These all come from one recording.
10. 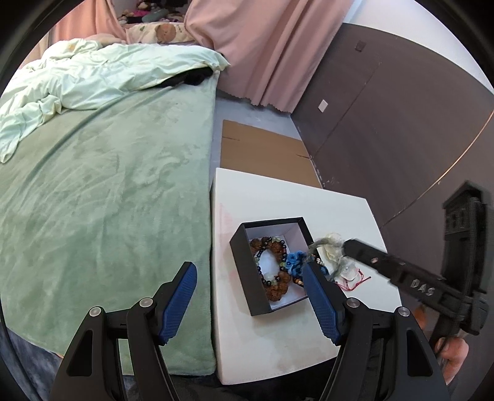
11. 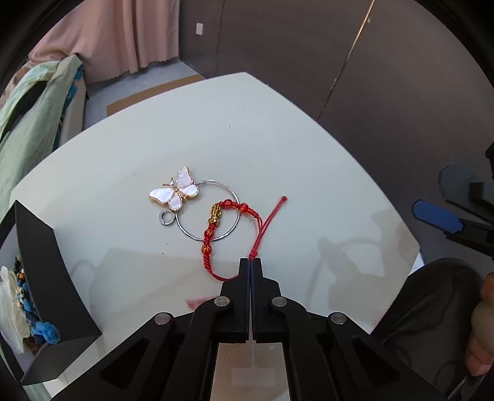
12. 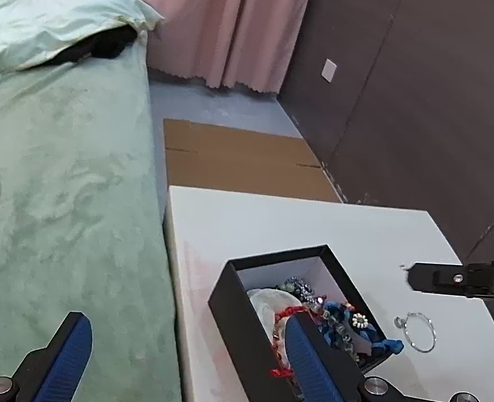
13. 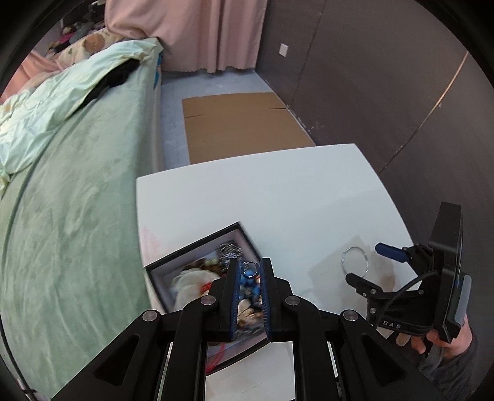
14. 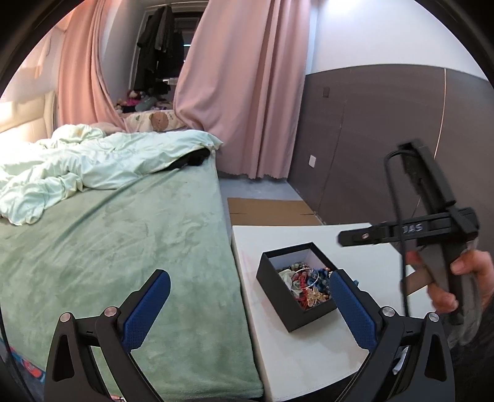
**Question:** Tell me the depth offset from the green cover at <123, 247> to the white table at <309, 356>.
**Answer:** I'd say -12.1cm.

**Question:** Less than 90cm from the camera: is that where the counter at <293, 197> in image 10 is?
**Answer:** Yes.

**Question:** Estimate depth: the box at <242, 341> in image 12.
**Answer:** Around 23.2cm.

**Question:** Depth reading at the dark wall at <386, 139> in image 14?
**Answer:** Roughly 74.0cm.

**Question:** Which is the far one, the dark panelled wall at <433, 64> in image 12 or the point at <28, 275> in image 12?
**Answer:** The more distant is the dark panelled wall at <433, 64> in image 12.

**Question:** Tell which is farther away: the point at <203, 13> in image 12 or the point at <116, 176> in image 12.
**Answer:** It's the point at <203, 13> in image 12.

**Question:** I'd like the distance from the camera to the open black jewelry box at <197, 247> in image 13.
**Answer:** Somewhere near 17.7cm.

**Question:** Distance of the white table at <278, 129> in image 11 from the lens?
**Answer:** 19.3cm.

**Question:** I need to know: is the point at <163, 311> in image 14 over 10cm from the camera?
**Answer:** Yes.

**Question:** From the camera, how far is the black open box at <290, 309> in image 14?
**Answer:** About 22.0cm.

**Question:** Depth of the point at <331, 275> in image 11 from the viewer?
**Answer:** I'd say 13.2cm.

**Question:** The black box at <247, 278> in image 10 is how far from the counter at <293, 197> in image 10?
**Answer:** 21.4cm

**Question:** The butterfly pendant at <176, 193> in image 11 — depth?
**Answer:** Looks like 14.3cm.

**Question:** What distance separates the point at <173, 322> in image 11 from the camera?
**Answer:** Close to 6.4cm.

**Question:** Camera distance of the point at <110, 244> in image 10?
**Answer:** The depth is 21.4cm.

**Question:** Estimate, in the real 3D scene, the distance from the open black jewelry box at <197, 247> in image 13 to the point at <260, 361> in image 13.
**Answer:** Estimated: 15.3cm.

